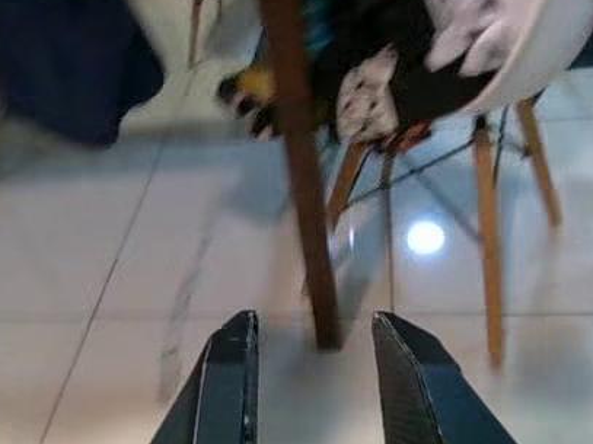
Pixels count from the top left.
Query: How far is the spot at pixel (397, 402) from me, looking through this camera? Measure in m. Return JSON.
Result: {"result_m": 0.093}
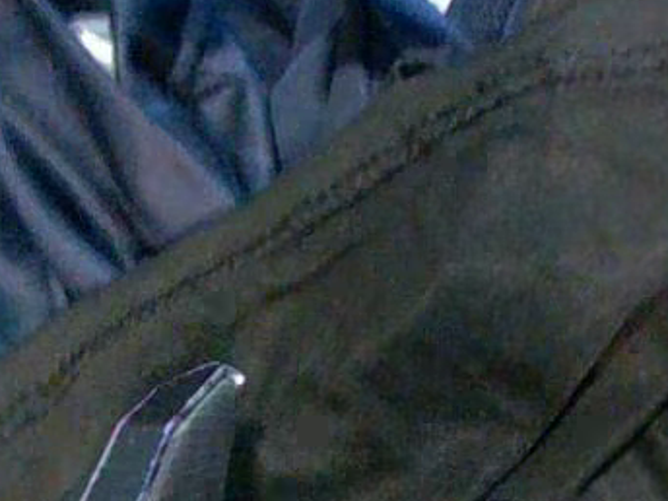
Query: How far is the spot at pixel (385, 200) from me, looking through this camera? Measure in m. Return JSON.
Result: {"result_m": 0.114}
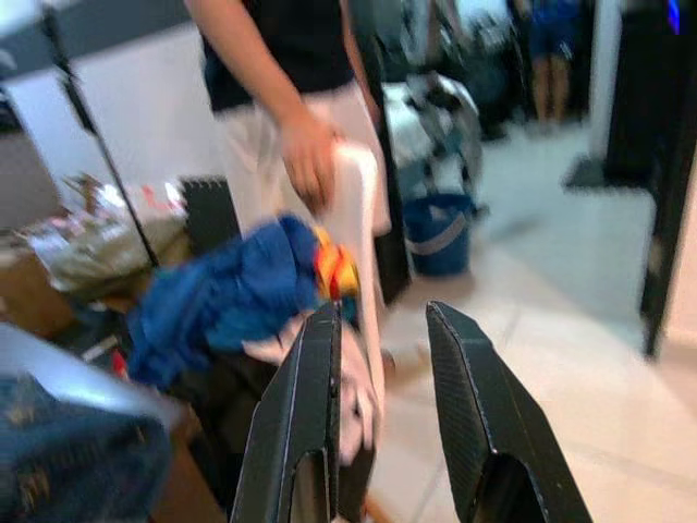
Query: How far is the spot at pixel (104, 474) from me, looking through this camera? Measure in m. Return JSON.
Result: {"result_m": 0.232}
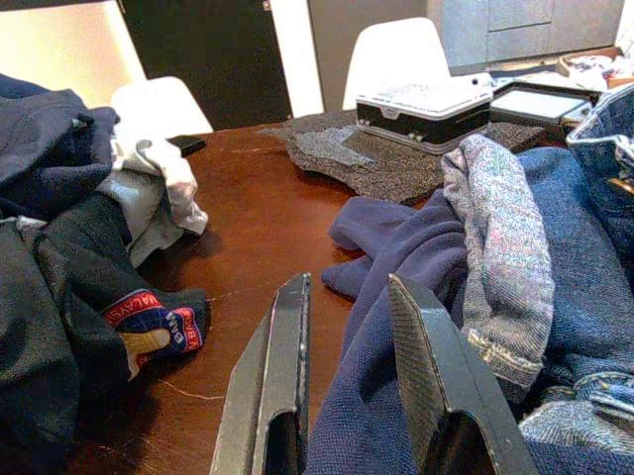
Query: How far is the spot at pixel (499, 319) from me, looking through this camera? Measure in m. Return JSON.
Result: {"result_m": 0.144}
